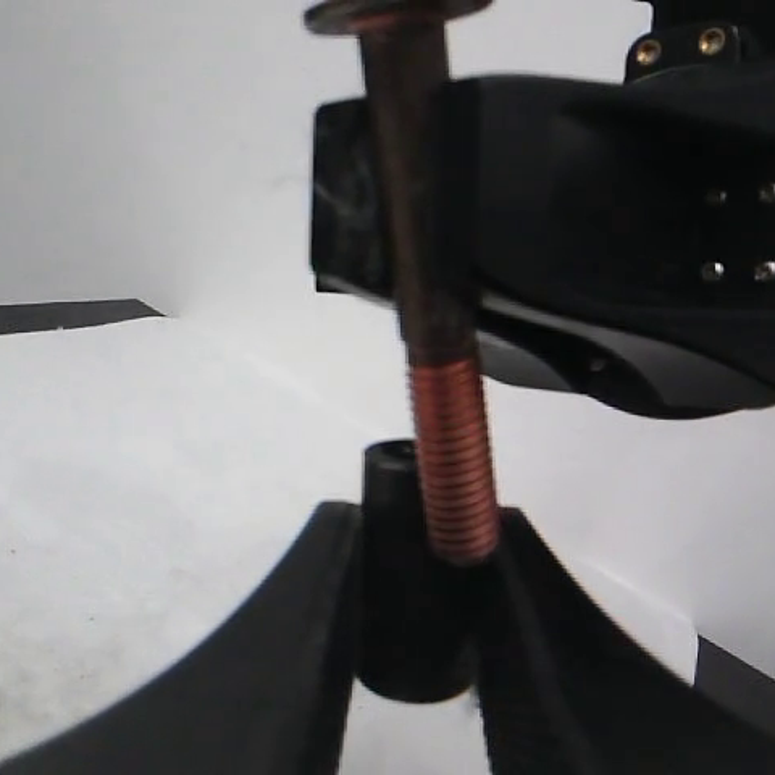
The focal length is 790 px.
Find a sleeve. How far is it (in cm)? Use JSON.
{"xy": [409, 599], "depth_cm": 10.6}
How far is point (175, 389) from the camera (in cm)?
69.4
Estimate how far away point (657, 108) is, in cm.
10.6
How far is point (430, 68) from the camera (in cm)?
8.5
